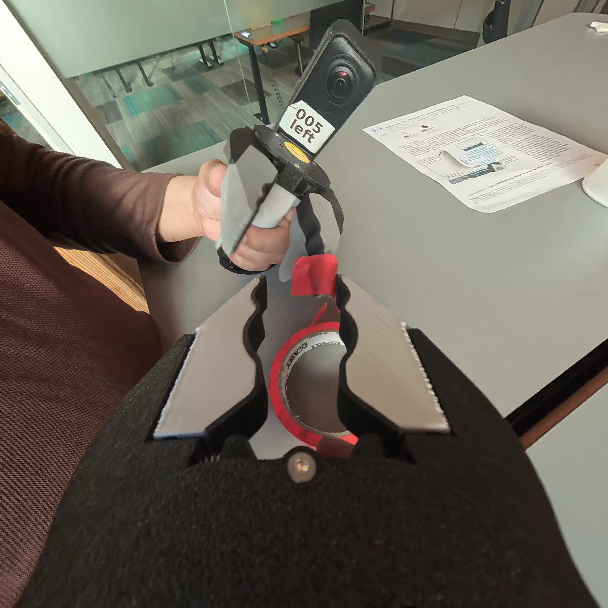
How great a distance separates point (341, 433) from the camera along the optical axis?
172 millimetres

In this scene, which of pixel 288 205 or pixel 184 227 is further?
pixel 184 227

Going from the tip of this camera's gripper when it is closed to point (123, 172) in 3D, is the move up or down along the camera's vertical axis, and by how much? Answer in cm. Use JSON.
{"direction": "up", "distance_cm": 13.6}

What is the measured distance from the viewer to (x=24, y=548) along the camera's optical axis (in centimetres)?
11.9

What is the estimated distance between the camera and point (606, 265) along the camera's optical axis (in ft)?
0.810

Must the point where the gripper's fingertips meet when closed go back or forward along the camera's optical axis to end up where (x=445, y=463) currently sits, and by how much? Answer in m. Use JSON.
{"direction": "back", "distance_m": 0.097}

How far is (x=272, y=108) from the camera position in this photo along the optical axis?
110.80 inches

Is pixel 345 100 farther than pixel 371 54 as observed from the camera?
Yes

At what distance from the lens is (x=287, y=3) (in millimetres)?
1484

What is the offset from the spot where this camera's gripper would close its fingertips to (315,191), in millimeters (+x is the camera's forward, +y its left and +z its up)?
(61, -10, 80)

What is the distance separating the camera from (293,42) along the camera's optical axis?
3697 millimetres

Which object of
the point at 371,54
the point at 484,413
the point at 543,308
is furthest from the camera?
the point at 543,308

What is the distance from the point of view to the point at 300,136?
22.3 cm

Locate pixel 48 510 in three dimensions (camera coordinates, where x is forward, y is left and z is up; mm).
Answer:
(129, 129, -105)

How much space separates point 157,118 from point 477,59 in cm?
368.9

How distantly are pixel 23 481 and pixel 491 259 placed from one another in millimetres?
385

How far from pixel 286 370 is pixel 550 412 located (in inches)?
8.06

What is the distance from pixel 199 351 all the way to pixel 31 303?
6.30 inches

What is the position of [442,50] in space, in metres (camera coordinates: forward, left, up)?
(3.038, -1.654, 3.015)

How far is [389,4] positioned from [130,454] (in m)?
5.818

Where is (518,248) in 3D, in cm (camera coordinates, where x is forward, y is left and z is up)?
(27.0, -22.7, 5.9)

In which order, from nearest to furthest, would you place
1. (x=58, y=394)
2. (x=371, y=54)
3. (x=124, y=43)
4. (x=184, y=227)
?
1. (x=58, y=394)
2. (x=371, y=54)
3. (x=184, y=227)
4. (x=124, y=43)

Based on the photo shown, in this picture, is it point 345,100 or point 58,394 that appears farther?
point 345,100

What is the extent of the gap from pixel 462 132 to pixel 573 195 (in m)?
0.193

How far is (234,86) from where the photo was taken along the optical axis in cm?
337.3

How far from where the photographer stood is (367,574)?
39mm

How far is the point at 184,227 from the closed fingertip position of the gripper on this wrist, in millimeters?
206
